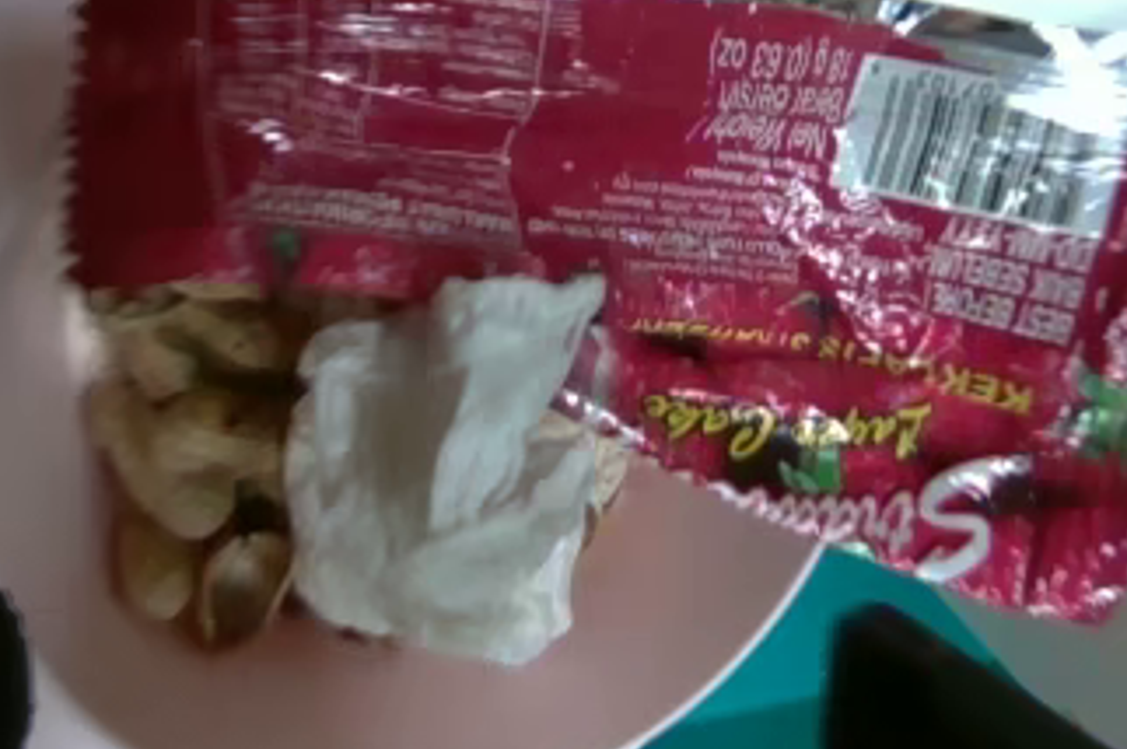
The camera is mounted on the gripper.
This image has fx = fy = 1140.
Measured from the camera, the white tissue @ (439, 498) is 12.4 centimetres away.
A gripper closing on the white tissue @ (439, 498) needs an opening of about 3.7 centimetres.
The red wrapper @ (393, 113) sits 11.6 centimetres from the camera.
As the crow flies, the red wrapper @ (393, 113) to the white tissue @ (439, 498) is 4.2 centimetres.
